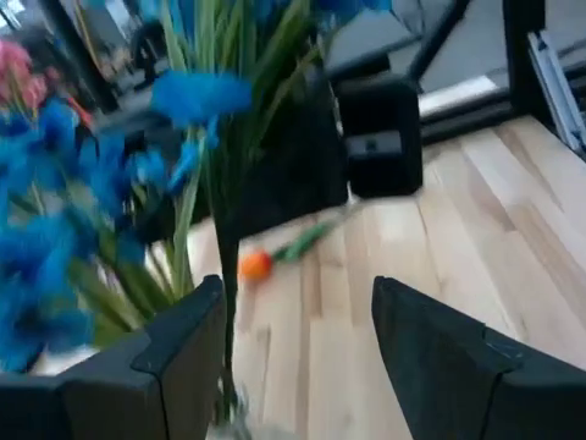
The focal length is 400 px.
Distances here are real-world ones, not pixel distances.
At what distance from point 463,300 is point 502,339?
0.326m

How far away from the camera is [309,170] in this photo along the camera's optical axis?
0.642 ft

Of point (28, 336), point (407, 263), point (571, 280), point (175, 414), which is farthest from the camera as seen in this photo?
point (407, 263)

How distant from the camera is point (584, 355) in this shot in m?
0.299

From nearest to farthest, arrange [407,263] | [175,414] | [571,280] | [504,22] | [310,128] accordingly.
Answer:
[175,414] < [310,128] < [571,280] < [407,263] < [504,22]

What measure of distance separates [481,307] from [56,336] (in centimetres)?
33.8

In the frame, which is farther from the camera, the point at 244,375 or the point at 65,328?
the point at 244,375

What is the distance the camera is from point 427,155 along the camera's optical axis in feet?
1.907

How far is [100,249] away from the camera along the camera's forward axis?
0.147 meters

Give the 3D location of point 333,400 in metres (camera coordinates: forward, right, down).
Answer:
(0.338, 0.034, 0.154)

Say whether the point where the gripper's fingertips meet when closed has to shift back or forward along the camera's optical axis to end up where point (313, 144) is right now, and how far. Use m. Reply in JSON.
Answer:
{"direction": "forward", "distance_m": 0.081}

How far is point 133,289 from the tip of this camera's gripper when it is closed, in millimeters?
82

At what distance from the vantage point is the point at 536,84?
531 millimetres

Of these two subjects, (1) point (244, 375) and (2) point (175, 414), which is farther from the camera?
(1) point (244, 375)

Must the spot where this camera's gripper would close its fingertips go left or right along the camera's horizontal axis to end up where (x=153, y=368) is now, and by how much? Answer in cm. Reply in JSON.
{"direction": "left", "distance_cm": 2.3}

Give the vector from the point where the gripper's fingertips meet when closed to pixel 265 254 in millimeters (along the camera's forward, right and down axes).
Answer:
(386, -38, 24)

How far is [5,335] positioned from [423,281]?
14.25 inches

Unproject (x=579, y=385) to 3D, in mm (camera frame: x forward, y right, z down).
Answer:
(47, 32, 19)

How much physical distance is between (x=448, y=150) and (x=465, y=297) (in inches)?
10.62

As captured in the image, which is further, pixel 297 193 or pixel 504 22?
pixel 504 22

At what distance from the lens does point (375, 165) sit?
0.207 meters

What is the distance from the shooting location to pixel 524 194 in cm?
45.1

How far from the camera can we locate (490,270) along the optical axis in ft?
1.270

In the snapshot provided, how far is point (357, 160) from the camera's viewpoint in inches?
8.23

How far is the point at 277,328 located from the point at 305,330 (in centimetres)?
3.4

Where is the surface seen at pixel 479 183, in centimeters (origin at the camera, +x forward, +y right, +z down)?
(49.4, 22.4, -4.3)

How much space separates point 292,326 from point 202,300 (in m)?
0.345
